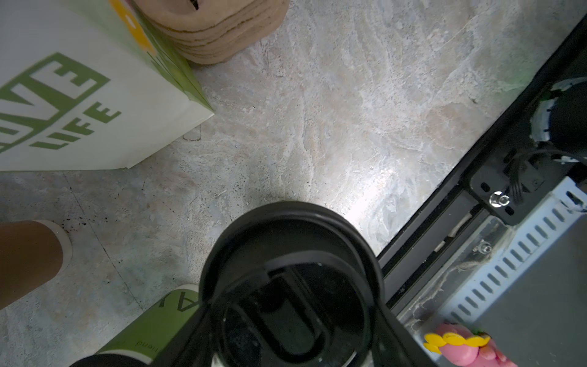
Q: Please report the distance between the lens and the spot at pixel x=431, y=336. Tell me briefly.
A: It's about 211 millimeters away.
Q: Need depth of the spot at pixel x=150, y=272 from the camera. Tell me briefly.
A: The depth is 232 millimeters.
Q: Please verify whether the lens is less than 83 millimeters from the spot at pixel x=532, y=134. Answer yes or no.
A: no
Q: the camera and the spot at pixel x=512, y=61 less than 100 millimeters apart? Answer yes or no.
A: no
